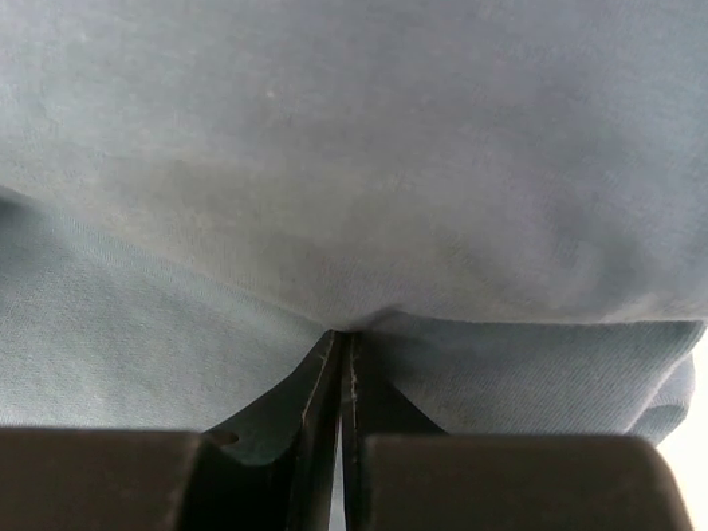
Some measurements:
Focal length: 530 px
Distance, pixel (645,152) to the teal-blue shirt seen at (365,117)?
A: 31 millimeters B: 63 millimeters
B: 63 millimeters
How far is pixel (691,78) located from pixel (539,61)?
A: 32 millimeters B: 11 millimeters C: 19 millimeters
A: 32 millimeters
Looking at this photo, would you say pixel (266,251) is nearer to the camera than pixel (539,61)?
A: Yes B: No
B: No
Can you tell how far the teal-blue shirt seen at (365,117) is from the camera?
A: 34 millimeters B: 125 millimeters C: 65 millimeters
B: 125 millimeters
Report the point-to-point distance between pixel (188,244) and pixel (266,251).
24 millimeters
